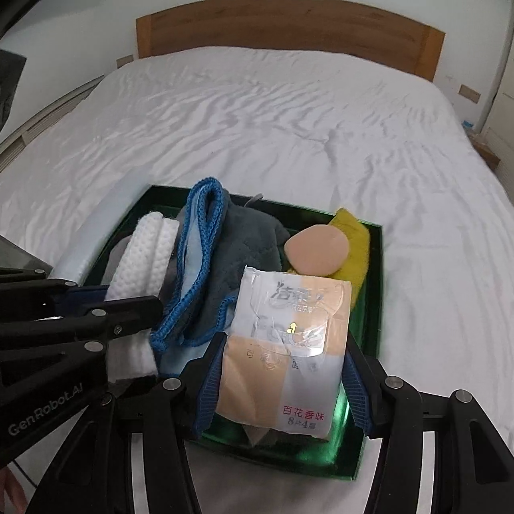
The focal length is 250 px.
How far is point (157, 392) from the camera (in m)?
0.07
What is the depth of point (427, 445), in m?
0.13
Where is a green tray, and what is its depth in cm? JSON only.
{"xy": [306, 455], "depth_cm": 13.1}
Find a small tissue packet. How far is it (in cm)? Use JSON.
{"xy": [284, 352], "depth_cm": 9.5}
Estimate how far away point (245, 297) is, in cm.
10.9
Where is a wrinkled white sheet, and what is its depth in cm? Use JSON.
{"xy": [319, 130], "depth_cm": 39.2}
